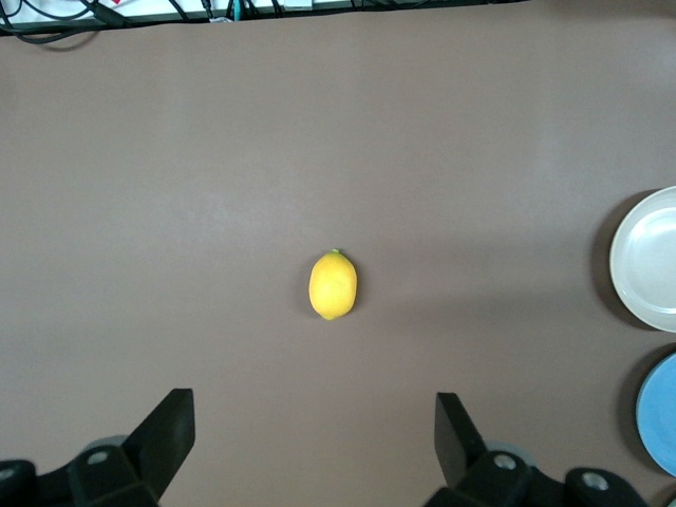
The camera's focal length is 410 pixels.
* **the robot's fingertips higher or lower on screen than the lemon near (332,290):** lower
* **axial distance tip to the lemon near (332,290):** 35.1cm
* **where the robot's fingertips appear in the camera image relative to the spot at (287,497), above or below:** above
